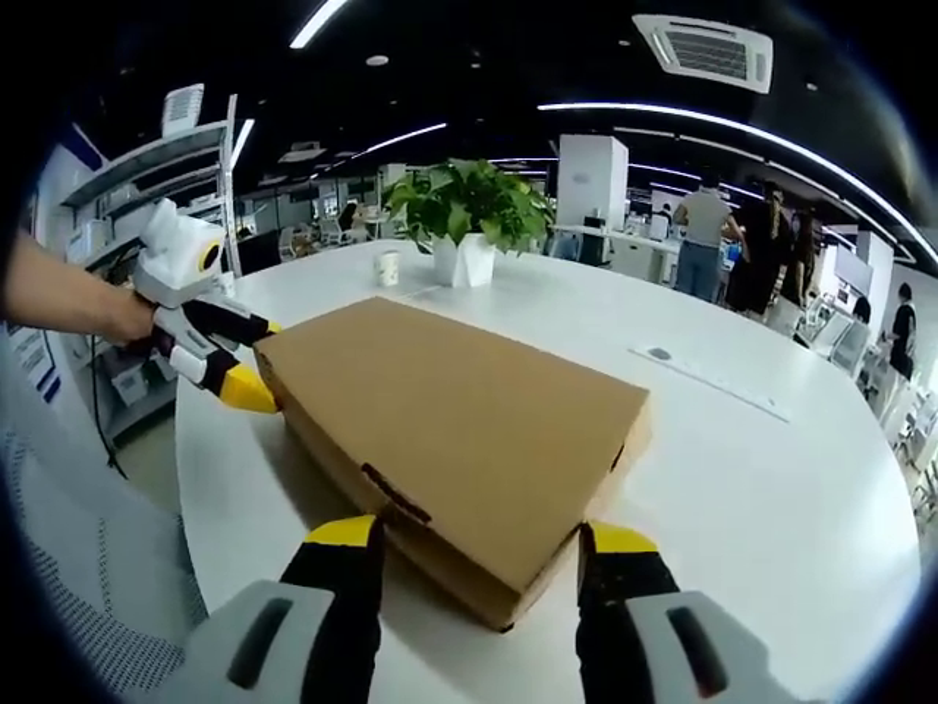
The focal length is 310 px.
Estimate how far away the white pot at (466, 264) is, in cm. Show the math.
Actual span ≈ 13.6 cm
Edges: (434, 260), (493, 260)
Span in pixels = 493 − 434 = 59 px
Distance = focal length × actual span ÷ span in pixels = 310 × 13.6 ÷ 59 = 71.5 cm
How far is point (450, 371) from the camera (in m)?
0.176
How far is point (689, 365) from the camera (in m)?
0.400
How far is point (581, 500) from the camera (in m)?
0.101
